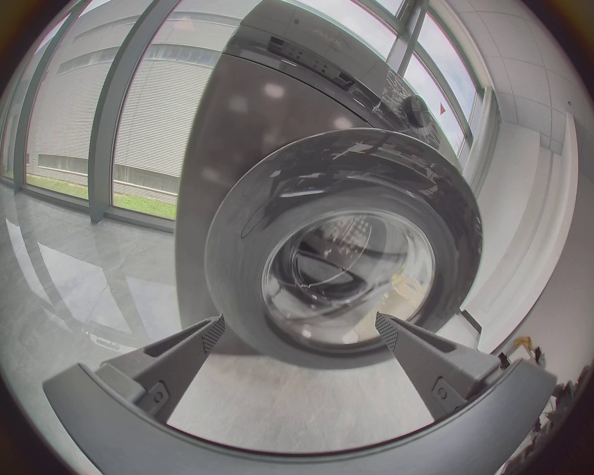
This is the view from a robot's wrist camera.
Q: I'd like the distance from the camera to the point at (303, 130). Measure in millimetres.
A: That's 186 mm.
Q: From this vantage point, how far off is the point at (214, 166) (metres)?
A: Its depth is about 0.182 m.
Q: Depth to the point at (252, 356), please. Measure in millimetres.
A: Depth: 482 mm.
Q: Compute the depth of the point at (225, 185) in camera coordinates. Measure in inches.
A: I'd estimate 7.8 in.
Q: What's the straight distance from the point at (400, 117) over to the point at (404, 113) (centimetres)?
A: About 1.4 cm, straight-line.
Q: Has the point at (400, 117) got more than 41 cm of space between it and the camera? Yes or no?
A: no
